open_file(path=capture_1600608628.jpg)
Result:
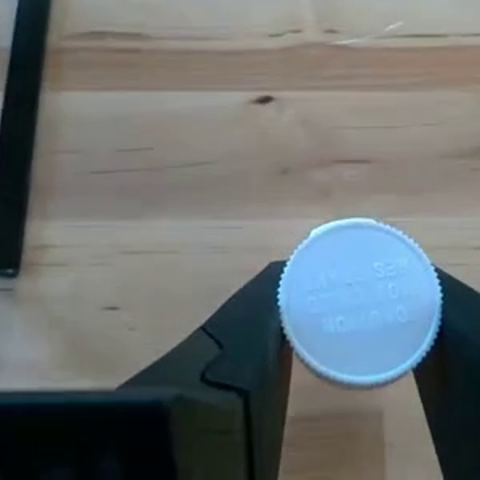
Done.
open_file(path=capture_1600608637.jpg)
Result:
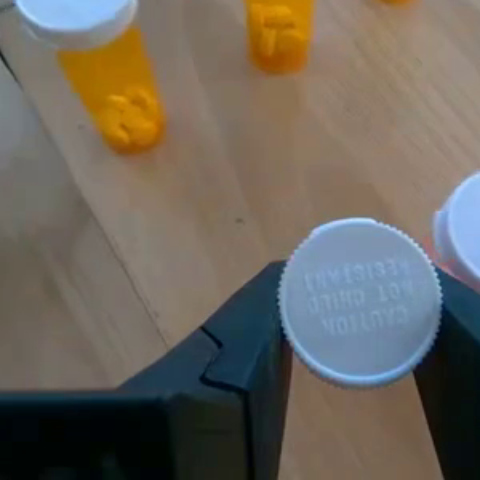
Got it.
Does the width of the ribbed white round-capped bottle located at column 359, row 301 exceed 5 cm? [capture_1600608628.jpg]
Nope
